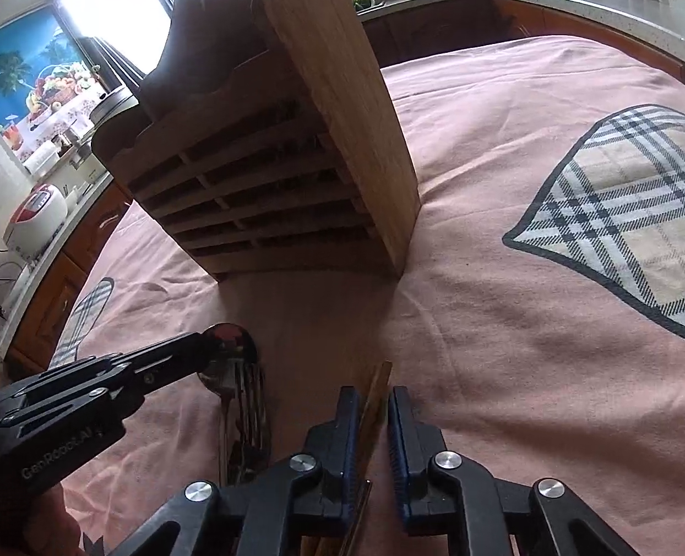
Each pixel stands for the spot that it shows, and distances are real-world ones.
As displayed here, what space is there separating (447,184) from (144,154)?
0.17m

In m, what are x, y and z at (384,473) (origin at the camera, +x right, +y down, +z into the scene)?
(0.014, 0.068, 0.104)

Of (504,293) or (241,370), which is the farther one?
(241,370)

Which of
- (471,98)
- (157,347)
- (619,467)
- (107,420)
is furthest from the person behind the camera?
(471,98)

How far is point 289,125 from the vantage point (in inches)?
4.37

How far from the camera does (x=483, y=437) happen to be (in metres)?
0.10

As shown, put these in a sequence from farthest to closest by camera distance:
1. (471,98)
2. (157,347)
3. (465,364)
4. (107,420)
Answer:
(471,98)
(157,347)
(465,364)
(107,420)

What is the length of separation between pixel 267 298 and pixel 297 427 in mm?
81

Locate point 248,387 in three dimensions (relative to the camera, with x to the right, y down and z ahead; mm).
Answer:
(-44, 50, 147)

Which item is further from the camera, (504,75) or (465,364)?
(504,75)

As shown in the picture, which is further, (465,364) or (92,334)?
(92,334)

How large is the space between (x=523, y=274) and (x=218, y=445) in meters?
0.16

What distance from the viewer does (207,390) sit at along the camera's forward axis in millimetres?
168

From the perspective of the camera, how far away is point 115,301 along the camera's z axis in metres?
0.30

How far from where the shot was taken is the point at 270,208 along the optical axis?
152mm

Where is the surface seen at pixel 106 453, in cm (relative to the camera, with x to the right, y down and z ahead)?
(-17.2, 11.8, 17.4)

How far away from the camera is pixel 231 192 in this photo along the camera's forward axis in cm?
15.1

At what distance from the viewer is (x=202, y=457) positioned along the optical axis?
14.1 centimetres

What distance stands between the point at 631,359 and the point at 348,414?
10.3 centimetres

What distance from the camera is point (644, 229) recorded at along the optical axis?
11.1cm

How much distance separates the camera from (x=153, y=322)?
0.783ft

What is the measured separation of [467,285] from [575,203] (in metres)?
0.08

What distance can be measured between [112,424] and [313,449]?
2.94 inches
